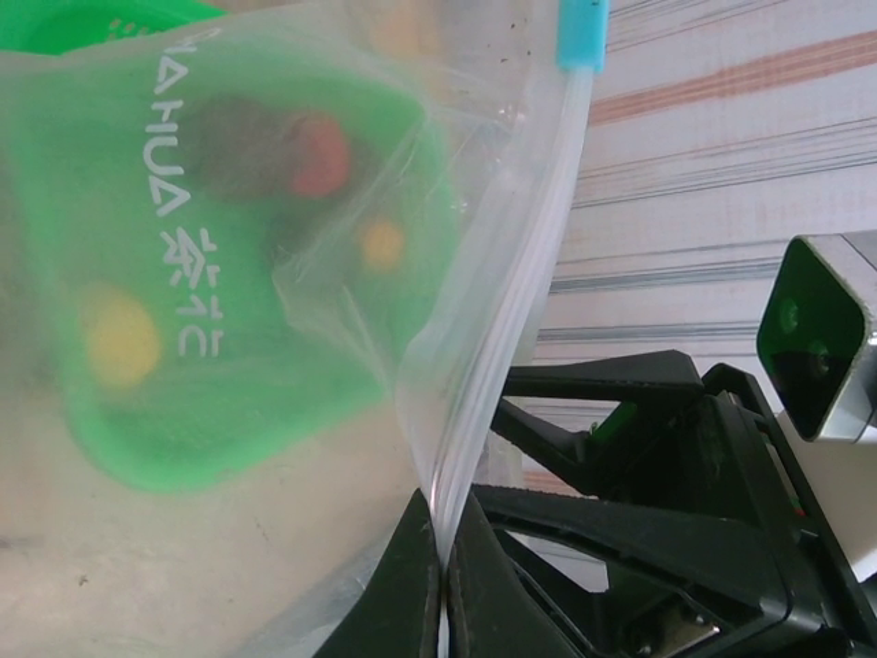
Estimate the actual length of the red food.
45 mm

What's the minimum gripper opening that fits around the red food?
29 mm

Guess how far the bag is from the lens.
299 mm

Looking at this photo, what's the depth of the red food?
301 mm

